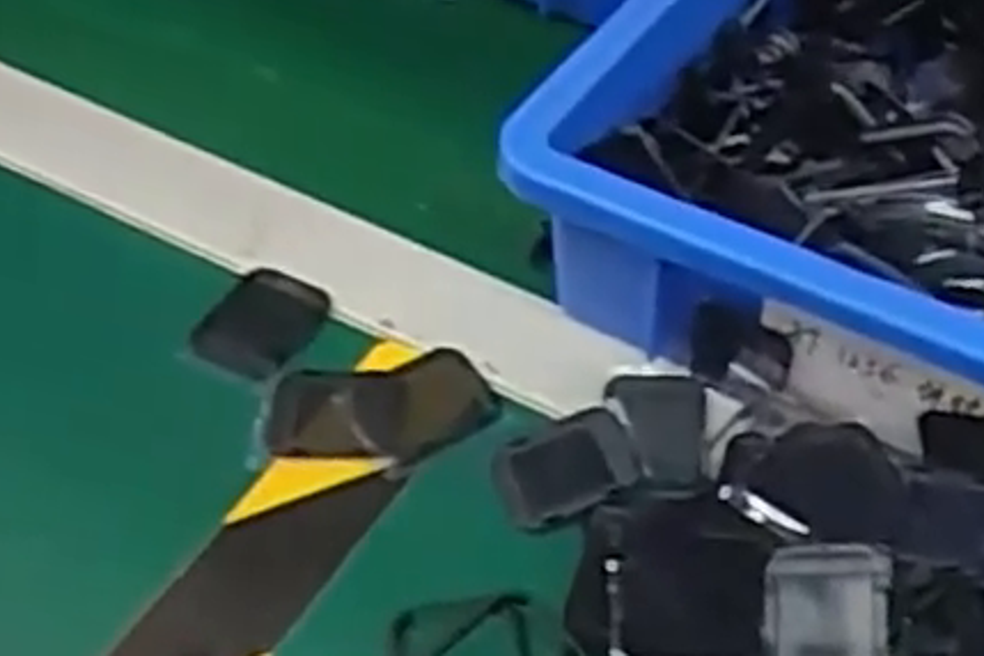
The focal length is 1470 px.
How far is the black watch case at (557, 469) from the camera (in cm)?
44.6
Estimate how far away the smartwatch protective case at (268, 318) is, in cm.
48.4
